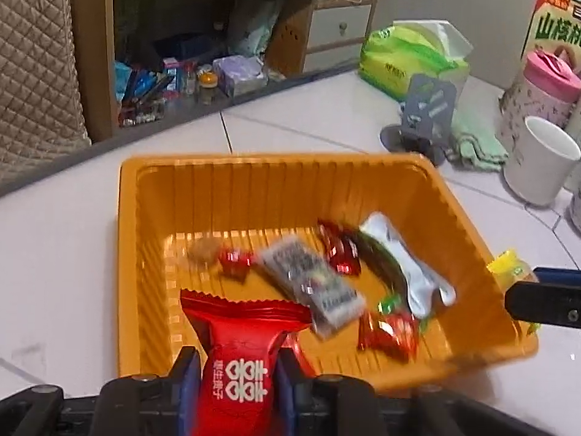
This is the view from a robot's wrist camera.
Trimming the image from the top edge downward, which of the red snack packet at pixel column 341, row 249 or the red candy at pixel column 392, row 333 stays visible longer?
1: the red snack packet 2: the red candy
2
Tapping the red candy at pixel column 392, row 333 on its left edge sends it which way, toward the centre or away from the centre of the image?
1: toward the centre 2: away from the centre
2
Suppose the arm on whichever side of the frame is closer handles the red candy at pixel column 392, row 333. Is that the left-side arm?
1: yes 2: no
2
